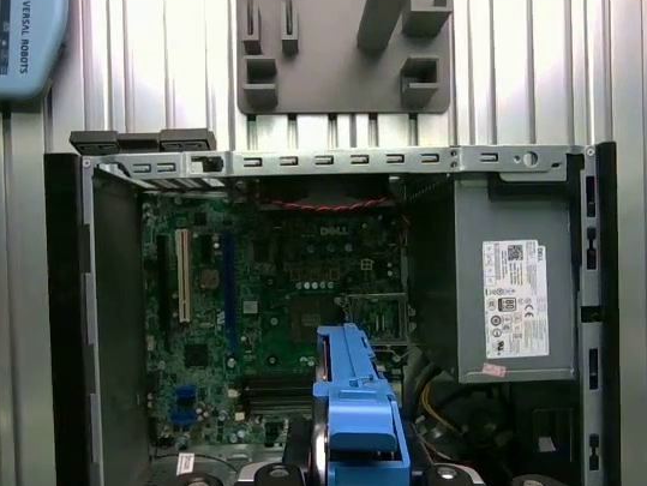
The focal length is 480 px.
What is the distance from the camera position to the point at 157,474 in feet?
1.453

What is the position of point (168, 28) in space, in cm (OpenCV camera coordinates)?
(-15.2, -21.0, 46.7)

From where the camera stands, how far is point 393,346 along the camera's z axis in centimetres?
44.4

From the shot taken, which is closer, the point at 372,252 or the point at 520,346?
the point at 520,346

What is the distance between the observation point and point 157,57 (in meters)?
0.466

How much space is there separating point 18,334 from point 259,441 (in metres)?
0.259

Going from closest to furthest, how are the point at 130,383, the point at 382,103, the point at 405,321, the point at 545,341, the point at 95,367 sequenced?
the point at 95,367
the point at 545,341
the point at 130,383
the point at 405,321
the point at 382,103

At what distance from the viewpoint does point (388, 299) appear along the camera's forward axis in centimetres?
44.6

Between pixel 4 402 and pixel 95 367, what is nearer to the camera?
pixel 95 367

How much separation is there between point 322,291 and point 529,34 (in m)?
0.332

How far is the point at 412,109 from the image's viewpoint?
0.471 meters

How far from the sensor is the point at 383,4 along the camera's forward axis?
383 millimetres

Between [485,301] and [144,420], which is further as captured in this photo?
[144,420]

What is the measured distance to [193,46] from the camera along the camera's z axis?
46.8cm

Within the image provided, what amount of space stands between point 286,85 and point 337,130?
0.066 m

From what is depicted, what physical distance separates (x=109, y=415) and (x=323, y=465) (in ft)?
0.838

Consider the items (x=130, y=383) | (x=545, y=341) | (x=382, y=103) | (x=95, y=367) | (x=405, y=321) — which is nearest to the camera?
(x=95, y=367)

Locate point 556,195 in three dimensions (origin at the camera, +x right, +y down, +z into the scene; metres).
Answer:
(0.153, -0.032, 0.313)

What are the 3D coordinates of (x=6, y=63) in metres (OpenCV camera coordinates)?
(-0.286, -0.163, 0.427)

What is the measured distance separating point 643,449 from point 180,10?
64.2cm

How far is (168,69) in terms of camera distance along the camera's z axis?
0.467 metres

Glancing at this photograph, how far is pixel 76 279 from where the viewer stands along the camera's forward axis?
11.37 inches

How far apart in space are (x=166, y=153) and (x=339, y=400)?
0.236 meters
